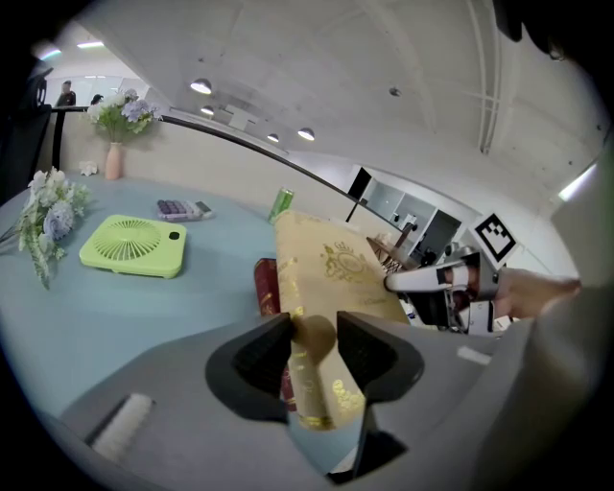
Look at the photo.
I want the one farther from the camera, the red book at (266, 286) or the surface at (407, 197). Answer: the surface at (407, 197)
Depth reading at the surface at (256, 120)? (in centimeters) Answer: about 453 centimeters
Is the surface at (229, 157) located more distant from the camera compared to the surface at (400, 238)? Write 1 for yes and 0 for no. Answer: 0
